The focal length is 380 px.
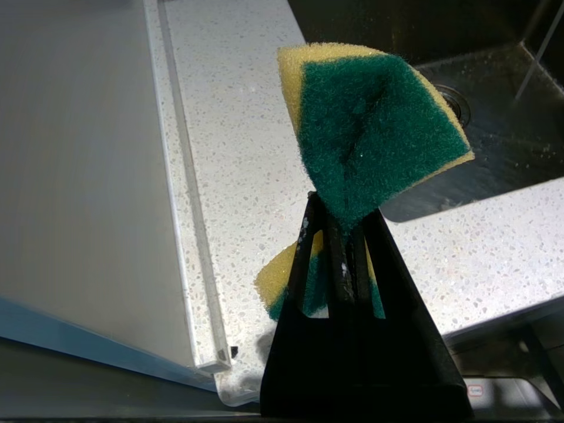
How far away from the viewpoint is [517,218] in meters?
0.321

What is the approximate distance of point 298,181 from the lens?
14.67 inches

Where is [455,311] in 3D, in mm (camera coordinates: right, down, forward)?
(137, 79, 292)

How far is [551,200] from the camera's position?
1.068 feet

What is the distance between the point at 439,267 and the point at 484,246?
0.045 meters

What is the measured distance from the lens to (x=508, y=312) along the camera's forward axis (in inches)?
11.30

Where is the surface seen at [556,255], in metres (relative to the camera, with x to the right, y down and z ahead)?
(0.231, 0.037, 0.303)

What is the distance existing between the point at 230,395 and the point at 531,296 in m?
0.249

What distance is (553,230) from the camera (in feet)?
1.025

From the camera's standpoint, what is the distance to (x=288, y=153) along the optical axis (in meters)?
0.391

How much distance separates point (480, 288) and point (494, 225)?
0.060 meters

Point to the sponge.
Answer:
[371,123]

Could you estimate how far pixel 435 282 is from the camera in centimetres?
30.4

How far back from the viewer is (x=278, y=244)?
336 millimetres
